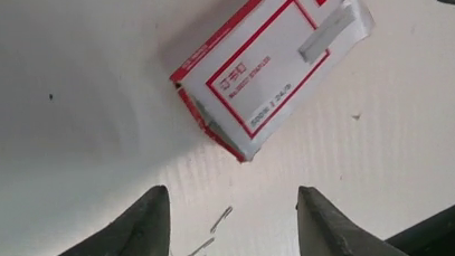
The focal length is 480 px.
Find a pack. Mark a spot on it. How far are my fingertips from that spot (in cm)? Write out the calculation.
Where the fingertips would meet: pixel (232, 199), depth ≈ 14.9 cm
Pack: pixel (271, 55), depth ≈ 15.9 cm
Ahead = object depth - fingertip depth = 15.9 - 14.9 = 1.0 cm
Right of the fingertips ≈ 1.2 cm
Down from the fingertips ≈ -4.6 cm
Distance = sqrt(ahead^2 + right^2 + down^2) = sqrt(1.0^2 + 1.2^2 + (-4.6)^2) = 4.9 cm
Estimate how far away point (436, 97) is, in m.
0.231
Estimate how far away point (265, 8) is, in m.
0.156
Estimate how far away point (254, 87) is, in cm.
15.8
